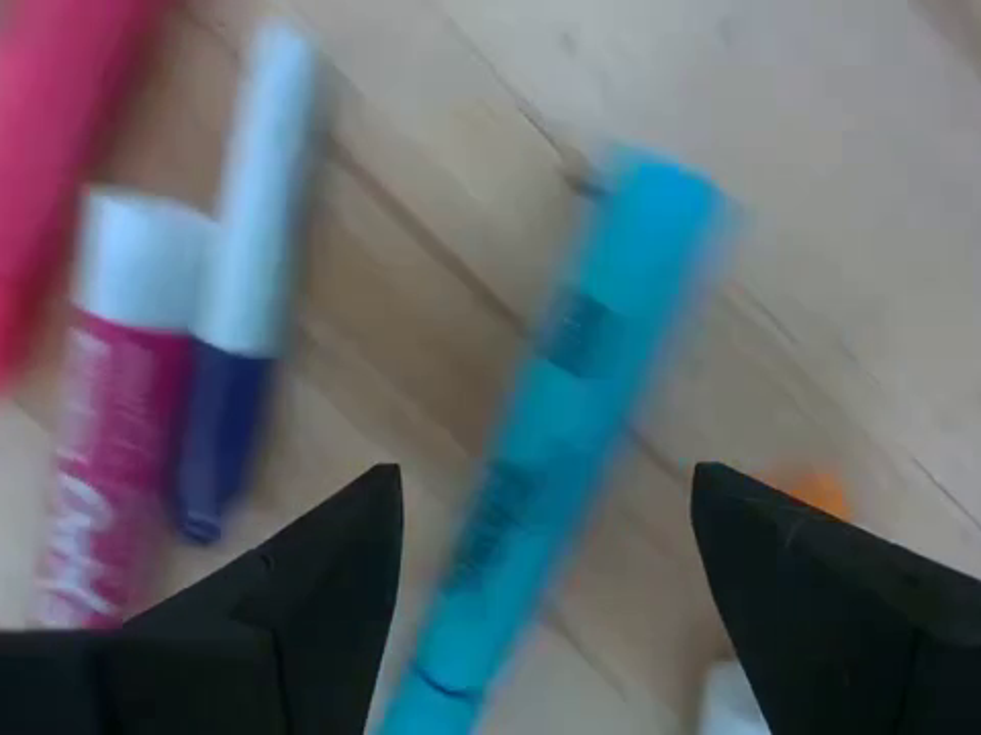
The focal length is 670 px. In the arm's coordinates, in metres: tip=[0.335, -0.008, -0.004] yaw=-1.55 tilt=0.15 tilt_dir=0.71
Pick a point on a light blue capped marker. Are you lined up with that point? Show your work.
Light blue capped marker: pixel (567, 409)
Spot straight below the gripper: (548, 482)
Error right in the picture ≈ 0.002 m
Error up in the picture ≈ 0.013 m
Picture right, in the arm's axes = (cos(yaw), sin(yaw)) = (cos(-1.55), sin(-1.55)) = (0.021, -1.000)
Picture up, in the arm's axes = (-sin(yaw), cos(yaw)) = (1.000, 0.021)
Move = error right × picture right + error up × picture up = 0.002 × (0.021, -1.000) + 0.013 × (1.000, 0.021) = (0.013, -0.002) m
New position = tip + move = (0.335, -0.008) + (0.013, -0.002) = (0.348, -0.010) m
Distance to move = √(0.013² + (-0.002)²) = 0.013 m
Lined up (within 0.02 m)? 0.013 < 0.02, so yes
